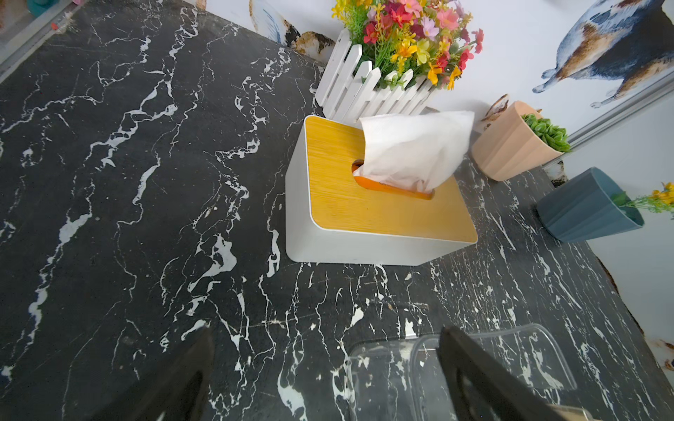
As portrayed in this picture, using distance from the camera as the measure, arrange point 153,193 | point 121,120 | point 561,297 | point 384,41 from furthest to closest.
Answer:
point 561,297 → point 384,41 → point 121,120 → point 153,193

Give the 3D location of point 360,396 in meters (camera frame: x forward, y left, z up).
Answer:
(0.234, -0.031, -0.179)

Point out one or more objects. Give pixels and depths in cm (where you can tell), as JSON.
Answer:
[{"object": "bamboo lid", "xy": [364, 208], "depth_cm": 22.2}, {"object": "clear box", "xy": [524, 355]}]

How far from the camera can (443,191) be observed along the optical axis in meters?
0.288

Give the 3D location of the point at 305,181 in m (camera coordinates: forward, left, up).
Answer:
(0.221, 0.023, 0.022)

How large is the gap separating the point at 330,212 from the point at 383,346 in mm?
169

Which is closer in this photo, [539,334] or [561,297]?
[539,334]

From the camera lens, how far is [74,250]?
0.197m

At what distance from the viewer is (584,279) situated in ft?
1.712

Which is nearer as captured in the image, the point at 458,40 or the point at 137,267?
the point at 137,267

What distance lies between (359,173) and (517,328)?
0.360 meters

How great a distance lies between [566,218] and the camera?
514 millimetres

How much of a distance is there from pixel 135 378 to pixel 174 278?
7.1cm

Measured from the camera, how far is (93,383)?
168mm

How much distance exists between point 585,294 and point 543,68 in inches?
18.90

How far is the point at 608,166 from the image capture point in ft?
2.104

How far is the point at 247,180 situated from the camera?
11.59 inches

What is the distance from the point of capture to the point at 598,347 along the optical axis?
0.430m
